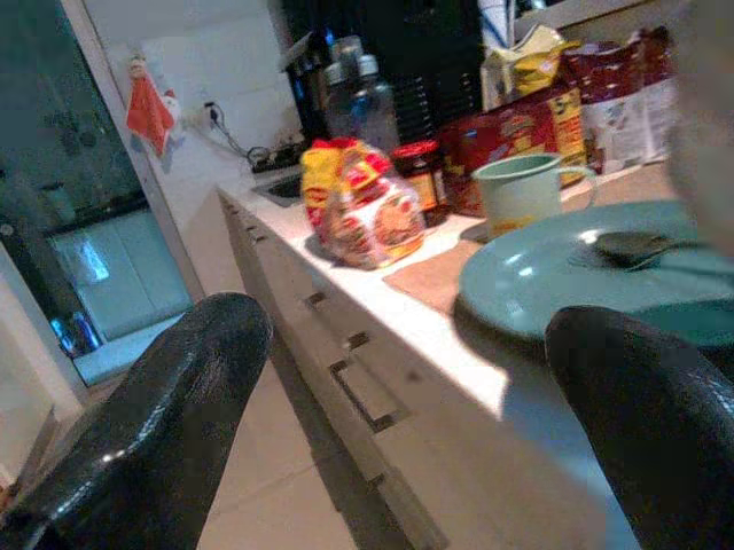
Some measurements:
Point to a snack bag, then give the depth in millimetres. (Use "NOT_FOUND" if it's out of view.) <361, 211>, 506 mm
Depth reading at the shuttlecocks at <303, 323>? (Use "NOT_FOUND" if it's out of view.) NOT_FOUND
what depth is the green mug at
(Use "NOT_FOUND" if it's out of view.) Approximately 445 mm.
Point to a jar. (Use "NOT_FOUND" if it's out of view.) <418, 172>
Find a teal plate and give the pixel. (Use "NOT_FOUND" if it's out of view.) <549, 282>
